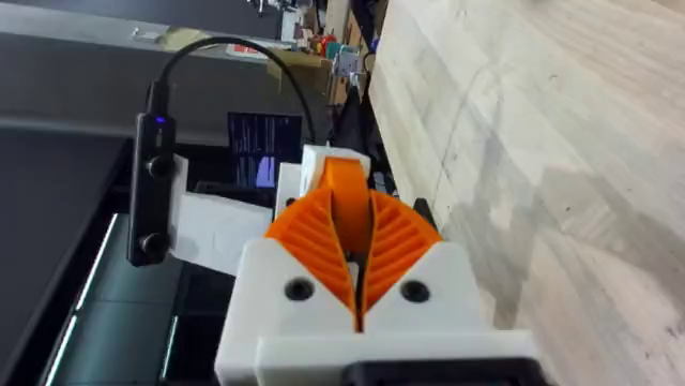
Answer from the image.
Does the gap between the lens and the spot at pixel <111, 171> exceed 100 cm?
yes
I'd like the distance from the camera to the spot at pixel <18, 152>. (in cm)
266.5
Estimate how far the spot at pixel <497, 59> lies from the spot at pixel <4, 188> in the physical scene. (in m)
3.069
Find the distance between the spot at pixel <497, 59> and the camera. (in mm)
366
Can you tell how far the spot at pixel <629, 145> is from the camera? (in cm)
22.3
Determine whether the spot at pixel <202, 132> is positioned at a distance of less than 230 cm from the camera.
no
